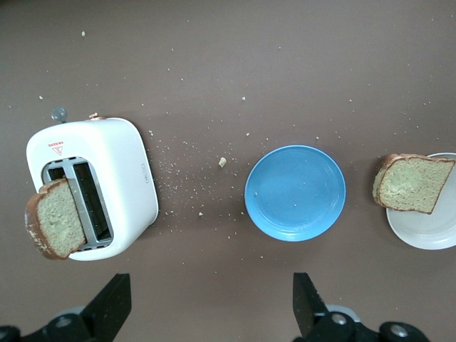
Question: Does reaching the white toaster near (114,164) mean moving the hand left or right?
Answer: left

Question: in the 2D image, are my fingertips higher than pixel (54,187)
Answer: no

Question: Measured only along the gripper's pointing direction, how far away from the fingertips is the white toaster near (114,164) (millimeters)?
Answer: about 266 mm

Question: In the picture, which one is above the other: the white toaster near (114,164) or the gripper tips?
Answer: the white toaster near (114,164)

